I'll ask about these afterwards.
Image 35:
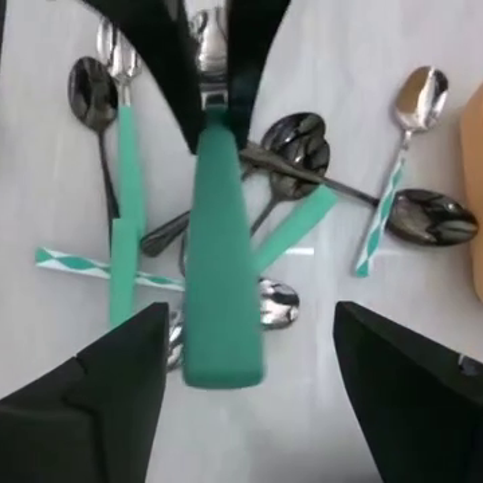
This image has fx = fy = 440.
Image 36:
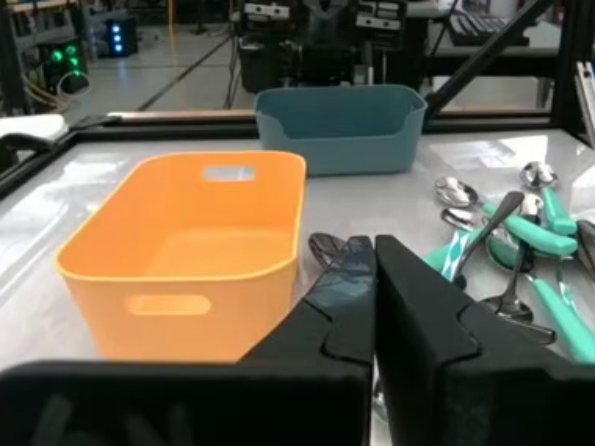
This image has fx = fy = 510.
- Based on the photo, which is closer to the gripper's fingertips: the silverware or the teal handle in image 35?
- The teal handle
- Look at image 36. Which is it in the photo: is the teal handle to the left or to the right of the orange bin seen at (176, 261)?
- Right
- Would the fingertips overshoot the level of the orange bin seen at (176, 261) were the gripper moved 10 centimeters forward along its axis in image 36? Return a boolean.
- False
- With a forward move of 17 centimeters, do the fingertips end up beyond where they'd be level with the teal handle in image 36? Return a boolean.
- False
